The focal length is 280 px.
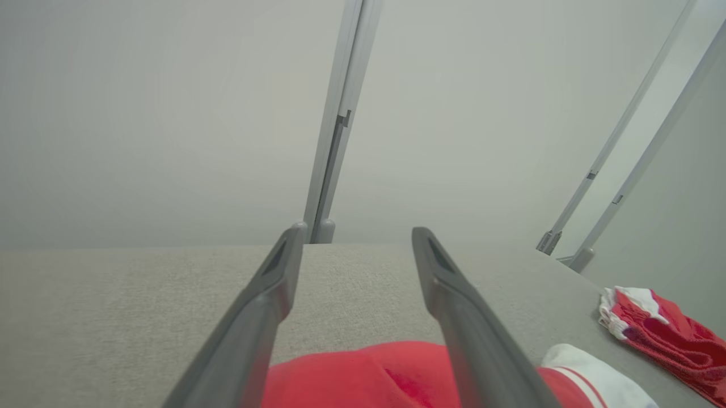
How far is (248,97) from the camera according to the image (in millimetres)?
480

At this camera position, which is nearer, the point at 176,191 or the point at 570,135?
the point at 176,191

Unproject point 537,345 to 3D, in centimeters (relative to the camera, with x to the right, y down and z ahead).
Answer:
(17.8, 13.2, 27.8)

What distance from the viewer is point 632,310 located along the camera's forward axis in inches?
12.97

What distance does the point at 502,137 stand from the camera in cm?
76.9

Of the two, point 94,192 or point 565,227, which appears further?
point 565,227

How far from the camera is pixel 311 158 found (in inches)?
22.95

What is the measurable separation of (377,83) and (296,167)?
0.238 meters

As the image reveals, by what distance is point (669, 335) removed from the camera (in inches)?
11.85

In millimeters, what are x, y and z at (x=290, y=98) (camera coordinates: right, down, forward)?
(-133, -216, 508)

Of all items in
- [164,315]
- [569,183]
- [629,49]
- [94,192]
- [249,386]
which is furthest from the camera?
[569,183]

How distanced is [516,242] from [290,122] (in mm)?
958

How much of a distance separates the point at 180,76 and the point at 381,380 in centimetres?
51.6

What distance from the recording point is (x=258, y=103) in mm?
491

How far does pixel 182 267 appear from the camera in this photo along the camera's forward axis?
26.7 centimetres

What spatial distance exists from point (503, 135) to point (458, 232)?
0.321m

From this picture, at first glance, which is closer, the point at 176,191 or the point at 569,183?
the point at 176,191

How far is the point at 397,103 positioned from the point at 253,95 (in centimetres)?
29.3

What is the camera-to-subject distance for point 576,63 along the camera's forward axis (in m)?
0.731

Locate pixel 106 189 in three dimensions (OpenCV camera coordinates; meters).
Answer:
(-0.438, -0.046, 0.460)

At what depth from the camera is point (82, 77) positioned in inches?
14.90

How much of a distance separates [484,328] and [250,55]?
0.528 meters

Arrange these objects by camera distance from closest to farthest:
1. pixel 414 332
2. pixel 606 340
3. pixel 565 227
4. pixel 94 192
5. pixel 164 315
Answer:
pixel 164 315 → pixel 414 332 → pixel 606 340 → pixel 94 192 → pixel 565 227
